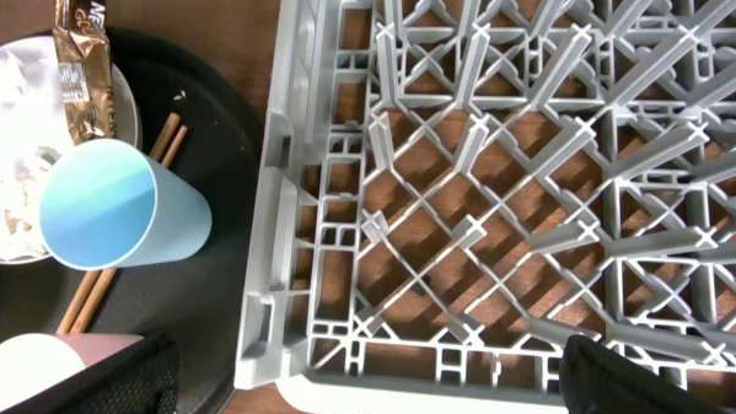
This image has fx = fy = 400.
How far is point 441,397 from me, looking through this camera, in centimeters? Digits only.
24.6
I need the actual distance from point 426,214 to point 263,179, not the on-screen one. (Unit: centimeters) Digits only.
13.3
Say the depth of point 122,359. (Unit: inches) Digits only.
3.0
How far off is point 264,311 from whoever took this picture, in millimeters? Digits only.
205
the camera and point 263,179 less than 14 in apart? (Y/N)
Y
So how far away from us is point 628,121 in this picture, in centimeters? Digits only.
28.1
